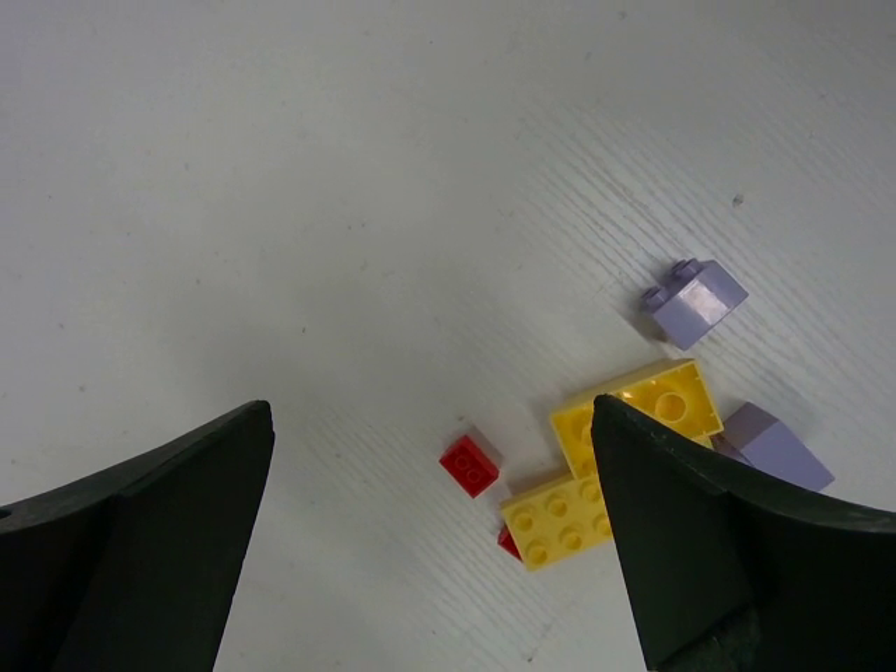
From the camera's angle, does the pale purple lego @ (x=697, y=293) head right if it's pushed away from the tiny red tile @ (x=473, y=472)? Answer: yes
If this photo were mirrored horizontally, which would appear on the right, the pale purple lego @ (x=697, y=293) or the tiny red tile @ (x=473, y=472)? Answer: the tiny red tile
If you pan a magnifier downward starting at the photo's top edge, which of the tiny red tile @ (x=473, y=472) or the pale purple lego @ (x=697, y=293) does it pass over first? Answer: the pale purple lego
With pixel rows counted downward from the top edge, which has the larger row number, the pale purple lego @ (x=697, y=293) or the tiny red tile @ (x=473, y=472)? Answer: the tiny red tile
